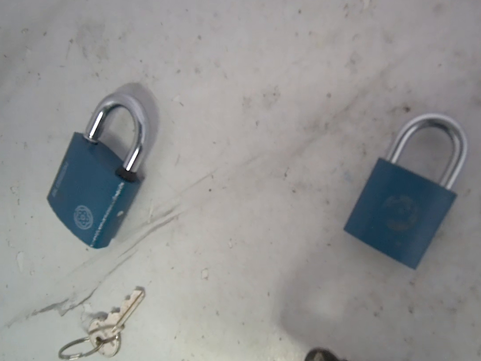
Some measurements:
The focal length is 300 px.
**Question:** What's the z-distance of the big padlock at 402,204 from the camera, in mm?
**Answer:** 89 mm.

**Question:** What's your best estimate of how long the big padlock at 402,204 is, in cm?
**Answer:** 4.3 cm.

